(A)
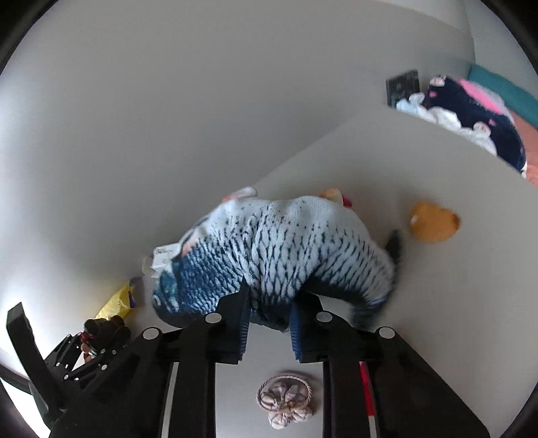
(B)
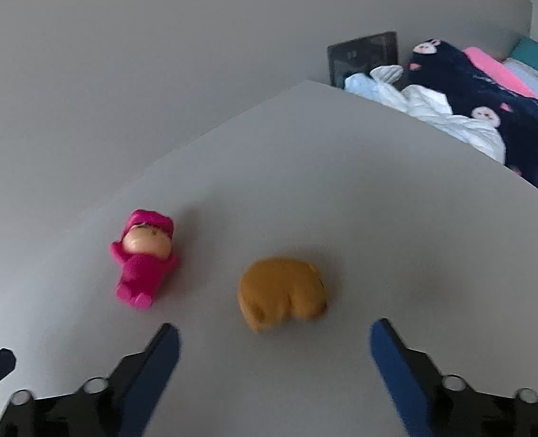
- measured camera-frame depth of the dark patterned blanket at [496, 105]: 308 millimeters
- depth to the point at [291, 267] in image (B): 148 millimeters
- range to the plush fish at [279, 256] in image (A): 96 millimeters
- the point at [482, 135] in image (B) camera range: 279 millimeters
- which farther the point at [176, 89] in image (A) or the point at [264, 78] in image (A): The point at [264, 78] in image (A)
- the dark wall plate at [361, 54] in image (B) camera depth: 383 millimeters
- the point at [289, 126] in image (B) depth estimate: 289 millimeters
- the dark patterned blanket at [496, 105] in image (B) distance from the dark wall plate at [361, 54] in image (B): 220 millimeters
